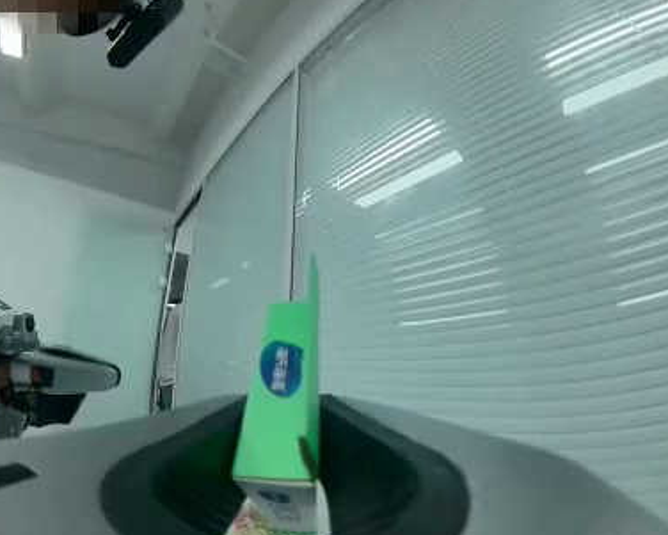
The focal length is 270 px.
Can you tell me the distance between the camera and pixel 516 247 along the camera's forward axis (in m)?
0.387

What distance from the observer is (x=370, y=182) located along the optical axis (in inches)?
25.09

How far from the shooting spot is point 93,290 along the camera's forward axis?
1.743 meters

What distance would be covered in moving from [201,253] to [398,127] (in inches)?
51.12

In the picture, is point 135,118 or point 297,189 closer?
point 297,189

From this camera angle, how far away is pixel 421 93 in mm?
572

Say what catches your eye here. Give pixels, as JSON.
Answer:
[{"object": "package", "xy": [285, 402]}]

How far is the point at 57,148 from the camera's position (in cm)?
166.9

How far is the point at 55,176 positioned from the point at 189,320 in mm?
2127

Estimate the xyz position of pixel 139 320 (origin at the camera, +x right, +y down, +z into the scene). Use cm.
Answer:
(-171.5, 49.2, 198.0)

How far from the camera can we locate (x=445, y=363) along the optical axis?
42.9 centimetres

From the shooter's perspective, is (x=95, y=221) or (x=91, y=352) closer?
(x=91, y=352)

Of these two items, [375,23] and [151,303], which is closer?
[375,23]

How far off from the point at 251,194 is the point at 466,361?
3.365ft

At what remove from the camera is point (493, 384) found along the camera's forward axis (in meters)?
0.367

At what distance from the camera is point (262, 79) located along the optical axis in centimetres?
141.6

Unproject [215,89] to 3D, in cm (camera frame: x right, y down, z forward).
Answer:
(-113.3, -179.5, 220.1)

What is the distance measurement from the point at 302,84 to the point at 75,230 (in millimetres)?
2321
